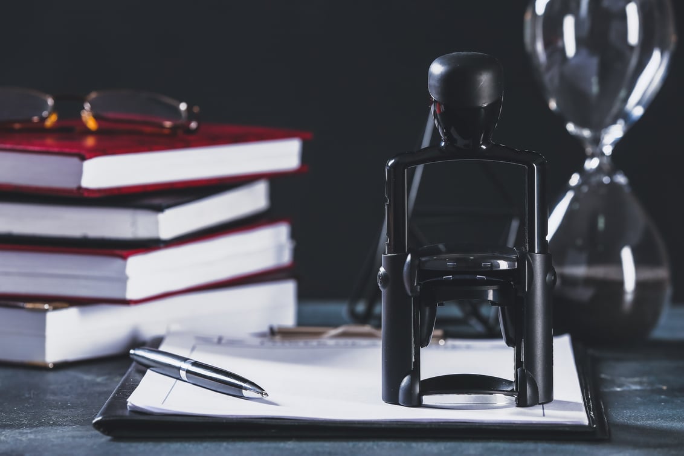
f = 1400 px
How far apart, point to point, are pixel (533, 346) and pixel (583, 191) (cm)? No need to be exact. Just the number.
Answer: 20
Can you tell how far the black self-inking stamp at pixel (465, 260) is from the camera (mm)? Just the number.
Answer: 602
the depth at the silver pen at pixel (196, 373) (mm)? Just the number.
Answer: 649
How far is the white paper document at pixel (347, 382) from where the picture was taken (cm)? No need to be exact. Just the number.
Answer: 67
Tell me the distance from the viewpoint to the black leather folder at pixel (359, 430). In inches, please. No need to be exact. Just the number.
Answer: 24
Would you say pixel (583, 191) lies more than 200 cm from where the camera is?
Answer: no
